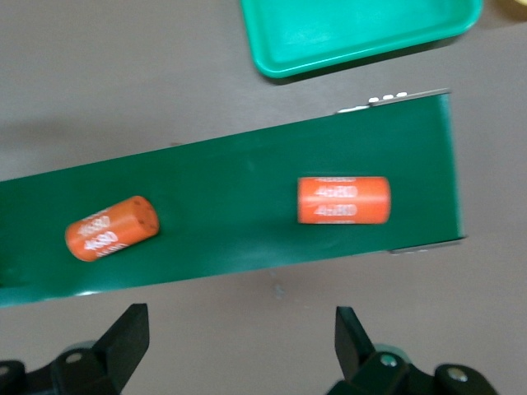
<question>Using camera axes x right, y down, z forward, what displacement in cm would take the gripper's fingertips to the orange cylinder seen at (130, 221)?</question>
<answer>-12.7, -3.6, 16.0</answer>
